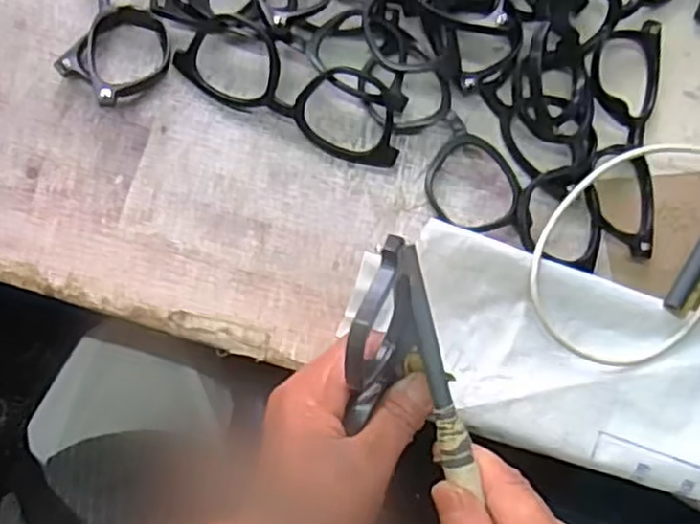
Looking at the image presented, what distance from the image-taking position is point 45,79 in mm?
412

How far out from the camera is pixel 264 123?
0.415m

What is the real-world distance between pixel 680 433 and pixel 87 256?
337 mm

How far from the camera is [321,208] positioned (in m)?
0.408

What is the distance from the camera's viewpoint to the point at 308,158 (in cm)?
41.3

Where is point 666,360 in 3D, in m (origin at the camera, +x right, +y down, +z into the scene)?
(0.169, 0.053, 0.394)

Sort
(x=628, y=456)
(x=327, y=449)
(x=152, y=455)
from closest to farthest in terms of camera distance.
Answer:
(x=327, y=449), (x=628, y=456), (x=152, y=455)

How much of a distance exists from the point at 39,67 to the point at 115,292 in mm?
145

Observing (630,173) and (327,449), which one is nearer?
(327,449)

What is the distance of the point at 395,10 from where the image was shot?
0.411 meters

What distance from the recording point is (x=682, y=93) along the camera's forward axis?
43.9cm

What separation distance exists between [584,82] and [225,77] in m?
0.208

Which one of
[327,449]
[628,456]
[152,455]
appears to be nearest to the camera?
[327,449]

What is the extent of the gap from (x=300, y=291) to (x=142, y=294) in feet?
0.287

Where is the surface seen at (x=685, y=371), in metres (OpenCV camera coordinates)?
(0.179, 0.059, 0.393)

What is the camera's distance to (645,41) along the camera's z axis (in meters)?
0.433

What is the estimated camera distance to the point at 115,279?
15.39 inches

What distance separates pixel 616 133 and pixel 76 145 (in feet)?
1.025

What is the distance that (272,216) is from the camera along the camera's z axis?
0.405 metres

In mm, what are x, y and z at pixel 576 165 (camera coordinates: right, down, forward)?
(125, -54, 402)

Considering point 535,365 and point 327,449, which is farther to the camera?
point 535,365

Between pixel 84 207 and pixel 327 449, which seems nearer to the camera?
pixel 327 449

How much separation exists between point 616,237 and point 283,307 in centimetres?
19.3
